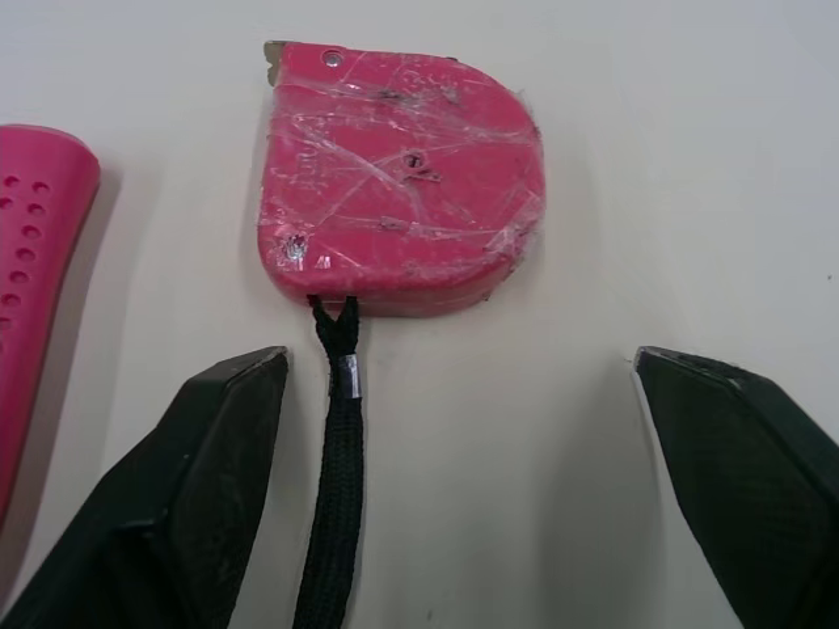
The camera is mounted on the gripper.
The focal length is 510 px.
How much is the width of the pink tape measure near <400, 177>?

6 cm

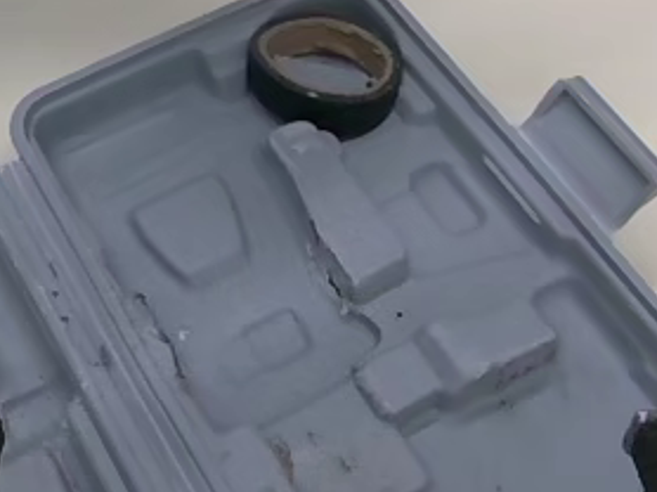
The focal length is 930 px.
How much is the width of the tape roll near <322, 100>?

4 cm

